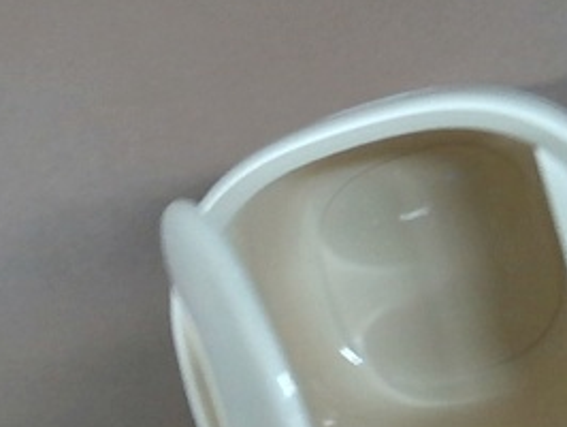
As far as I can tell, the lid seen at [239, 331] is 17 cm from the camera.
As far as I can tell, point [154, 178] is 37 cm from the camera.
As far as I can tell, point [297, 227] is 33 cm from the camera.
As far as I can tell, point [465, 99] is 21 cm from the camera.
As far as I can tell, point [527, 297] is 32 cm from the camera.
